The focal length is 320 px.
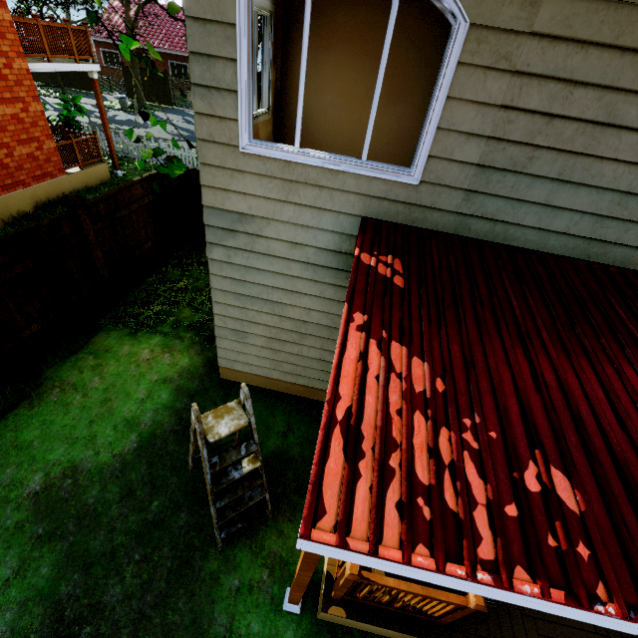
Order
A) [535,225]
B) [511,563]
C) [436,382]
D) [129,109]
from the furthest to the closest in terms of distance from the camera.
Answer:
1. [129,109]
2. [535,225]
3. [436,382]
4. [511,563]

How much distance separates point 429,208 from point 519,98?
1.18 meters

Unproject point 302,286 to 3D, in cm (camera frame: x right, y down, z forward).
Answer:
(-23, -46, 452)

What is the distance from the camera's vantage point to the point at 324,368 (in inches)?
215

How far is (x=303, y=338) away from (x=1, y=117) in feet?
35.3

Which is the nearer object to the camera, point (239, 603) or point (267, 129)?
point (239, 603)

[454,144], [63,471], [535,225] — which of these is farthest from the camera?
[63,471]

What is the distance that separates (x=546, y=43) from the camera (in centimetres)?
264

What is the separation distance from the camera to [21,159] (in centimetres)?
938

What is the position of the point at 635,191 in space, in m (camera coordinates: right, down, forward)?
(3.13, -1.26, 3.15)

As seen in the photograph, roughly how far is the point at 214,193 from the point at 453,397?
3480mm

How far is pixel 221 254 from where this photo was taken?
443cm

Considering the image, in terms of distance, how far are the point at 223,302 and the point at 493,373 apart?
3840 millimetres

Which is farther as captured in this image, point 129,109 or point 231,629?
point 129,109

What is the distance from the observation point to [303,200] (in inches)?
148

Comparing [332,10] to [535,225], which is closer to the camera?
[535,225]

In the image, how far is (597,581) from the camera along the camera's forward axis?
159 centimetres

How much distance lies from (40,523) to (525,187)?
22.8 feet

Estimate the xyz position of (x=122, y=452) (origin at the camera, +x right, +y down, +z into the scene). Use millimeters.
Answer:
(-2992, 2022, 4848)

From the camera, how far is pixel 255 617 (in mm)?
3639

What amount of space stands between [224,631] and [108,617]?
1.28 meters

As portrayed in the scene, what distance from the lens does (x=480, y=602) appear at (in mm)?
2869

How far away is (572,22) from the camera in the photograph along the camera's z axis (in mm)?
2539
